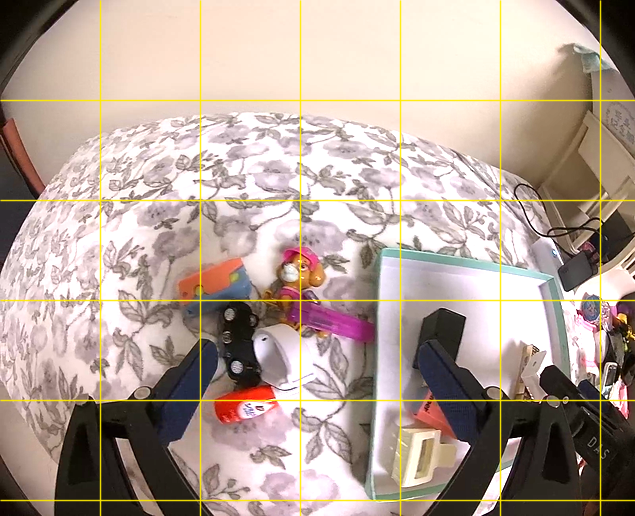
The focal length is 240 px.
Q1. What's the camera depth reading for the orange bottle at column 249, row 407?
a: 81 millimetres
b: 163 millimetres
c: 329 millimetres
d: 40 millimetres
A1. b

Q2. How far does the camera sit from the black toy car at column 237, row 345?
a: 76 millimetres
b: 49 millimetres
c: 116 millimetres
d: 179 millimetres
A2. d

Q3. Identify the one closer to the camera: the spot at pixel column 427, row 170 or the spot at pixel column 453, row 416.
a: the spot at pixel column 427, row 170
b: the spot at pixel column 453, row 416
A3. b

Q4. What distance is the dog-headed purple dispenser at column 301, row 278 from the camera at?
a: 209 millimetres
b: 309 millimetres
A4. a

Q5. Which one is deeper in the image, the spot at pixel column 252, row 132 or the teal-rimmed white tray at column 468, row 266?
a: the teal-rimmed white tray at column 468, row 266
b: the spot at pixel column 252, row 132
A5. b

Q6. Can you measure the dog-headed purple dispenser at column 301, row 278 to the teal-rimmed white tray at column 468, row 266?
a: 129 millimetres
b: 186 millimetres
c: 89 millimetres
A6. b

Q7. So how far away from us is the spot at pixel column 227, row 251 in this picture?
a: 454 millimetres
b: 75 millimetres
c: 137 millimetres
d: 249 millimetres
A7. d

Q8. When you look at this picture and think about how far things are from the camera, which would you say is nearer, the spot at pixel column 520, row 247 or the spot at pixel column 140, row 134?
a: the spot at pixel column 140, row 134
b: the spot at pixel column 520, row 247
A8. b

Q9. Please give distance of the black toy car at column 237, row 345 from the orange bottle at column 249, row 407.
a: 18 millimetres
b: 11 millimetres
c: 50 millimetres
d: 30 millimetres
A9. c

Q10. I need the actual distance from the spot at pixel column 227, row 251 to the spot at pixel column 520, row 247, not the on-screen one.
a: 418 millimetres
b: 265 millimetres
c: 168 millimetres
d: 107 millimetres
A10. a

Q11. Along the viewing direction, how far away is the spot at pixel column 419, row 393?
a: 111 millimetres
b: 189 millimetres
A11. b

